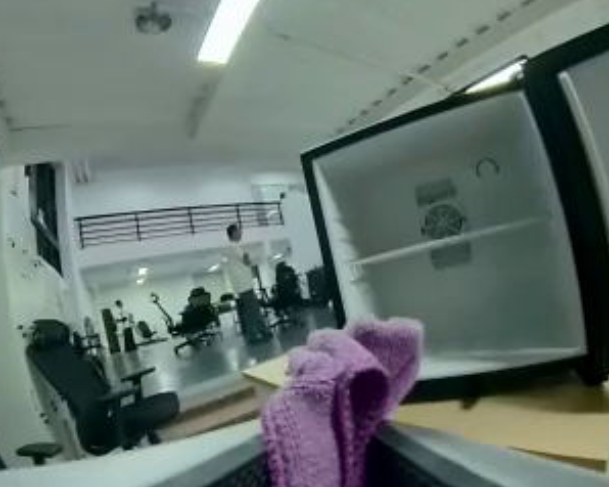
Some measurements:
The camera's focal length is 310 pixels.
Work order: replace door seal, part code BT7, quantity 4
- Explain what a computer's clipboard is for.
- It temporarily holds copied or cut data so that it can be pasted elsewhere.
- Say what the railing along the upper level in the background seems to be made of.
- It seems to be made of dark metal.
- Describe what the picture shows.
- A gripper holds a purple cloth in front of an open, empty small fridge on a wooden surface, with office chairs and people in a large white room behind.
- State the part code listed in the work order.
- The part code is BT7.
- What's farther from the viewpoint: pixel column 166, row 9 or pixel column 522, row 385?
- Farther: pixel column 166, row 9
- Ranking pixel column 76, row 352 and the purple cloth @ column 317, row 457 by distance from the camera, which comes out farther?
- Pixel column 76, row 352 is the more distant one.
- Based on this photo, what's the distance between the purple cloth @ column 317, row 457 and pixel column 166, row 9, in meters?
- About 2.45 m.
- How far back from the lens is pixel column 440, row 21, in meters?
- 2.19 m, roughly.
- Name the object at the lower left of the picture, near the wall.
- A black office chair
